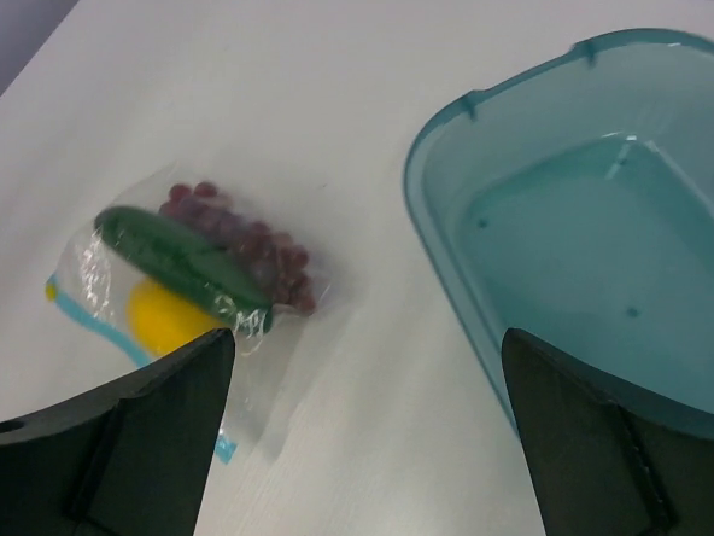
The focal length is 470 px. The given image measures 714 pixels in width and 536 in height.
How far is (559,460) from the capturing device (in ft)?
0.344

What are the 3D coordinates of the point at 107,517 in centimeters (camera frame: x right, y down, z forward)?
(-4.2, 4.2, 8.0)

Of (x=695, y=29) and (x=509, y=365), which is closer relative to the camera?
(x=509, y=365)

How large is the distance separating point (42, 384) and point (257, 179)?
27.2 centimetres

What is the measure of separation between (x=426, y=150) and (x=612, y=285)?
0.173 metres

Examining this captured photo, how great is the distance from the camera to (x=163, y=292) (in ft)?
1.138

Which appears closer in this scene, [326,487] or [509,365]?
[509,365]

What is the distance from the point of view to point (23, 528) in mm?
63

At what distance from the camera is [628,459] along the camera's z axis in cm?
7.6

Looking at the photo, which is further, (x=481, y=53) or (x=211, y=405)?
(x=481, y=53)

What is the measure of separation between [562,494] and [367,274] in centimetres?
30.1

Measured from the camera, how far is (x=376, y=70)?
18.81 inches

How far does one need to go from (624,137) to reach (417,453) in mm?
303

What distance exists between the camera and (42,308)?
0.464 metres

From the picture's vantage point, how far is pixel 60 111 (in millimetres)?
563

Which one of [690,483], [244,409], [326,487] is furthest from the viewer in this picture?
[244,409]

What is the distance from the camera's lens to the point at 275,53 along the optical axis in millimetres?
518

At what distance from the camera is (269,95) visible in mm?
497

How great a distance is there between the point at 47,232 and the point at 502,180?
459 mm

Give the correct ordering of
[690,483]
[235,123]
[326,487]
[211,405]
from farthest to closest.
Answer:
[235,123] > [326,487] > [211,405] > [690,483]

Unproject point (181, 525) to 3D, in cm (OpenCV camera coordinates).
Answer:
(-4.1, 6.0, 10.9)

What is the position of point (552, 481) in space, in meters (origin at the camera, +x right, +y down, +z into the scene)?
(0.046, 0.050, 0.108)

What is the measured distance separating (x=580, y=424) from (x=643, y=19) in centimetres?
47.3
